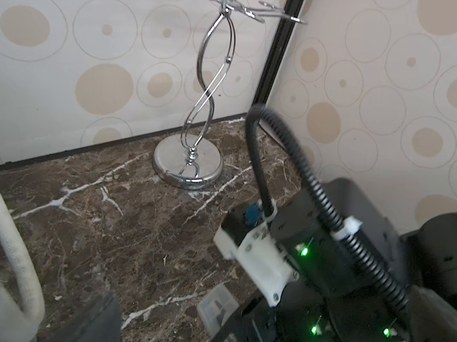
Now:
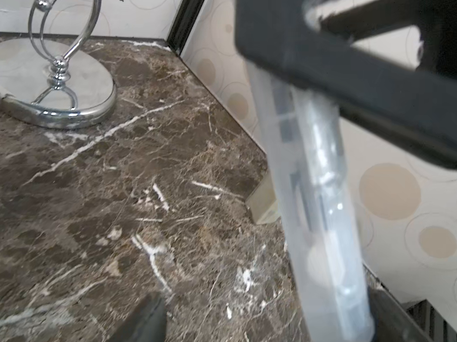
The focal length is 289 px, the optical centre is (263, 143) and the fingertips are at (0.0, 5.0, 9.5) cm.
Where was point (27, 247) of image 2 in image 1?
[189, 259]
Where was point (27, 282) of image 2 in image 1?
[192, 278]
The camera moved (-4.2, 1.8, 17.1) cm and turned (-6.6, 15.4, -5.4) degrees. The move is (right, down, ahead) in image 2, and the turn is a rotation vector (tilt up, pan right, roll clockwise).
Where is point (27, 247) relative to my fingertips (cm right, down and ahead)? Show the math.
Same point in image 1: (189, 259)
Lens distortion: small
With the camera's turn undone = (189, 259) rotated by (6.6, -15.4, 5.4) degrees = (92, 221)
Parallax in x = 92 - 27 = 65 px
Pixels from centre = 92 - 263 = -171 px
Depth = (focal length * move right - pixels from centre * move ahead) / parallax = (289 * (-4.2) - (-171) * 17.1) / 65 = (-1213.8 - (-2924.1)) / 65 = 1710.3 / 65 = 26.3 cm
Right of the camera: about -21.6 cm
Down from the camera: about 8.9 cm
From the fingertips = (right, down, depth) - fingertips = (-21.6, 8.9, 26.3) - (0.0, 5.0, 9.5) = (-21.6, 3.9, 16.8) cm
If I closed now, would that point be between the fingertips? no
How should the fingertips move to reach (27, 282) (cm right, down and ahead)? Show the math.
Same point in image 1: (192, 278)
Lens distortion: small
With the camera's turn undone = (192, 278) rotated by (6.6, -15.4, 5.4) degrees = (95, 241)
Parallax in x = 95 - 27 = 68 px
Pixels from centre = 95 - 263 = -168 px
Depth = (focal length * move right - pixels from centre * move ahead) / parallax = (289 * (-4.2) - (-168) * 17.1) / 68 = (-1213.8 - (-2872.8)) / 68 = 1659 / 68 = 24.4 cm
Right of the camera: about -20.0 cm
Down from the camera: about 11.0 cm
From the fingertips = (right, down, depth) - fingertips = (-20.0, 11.0, 24.4) - (0.0, 5.0, 9.5) = (-20.0, 6.0, 14.9) cm
If I closed now, would that point be between the fingertips? no
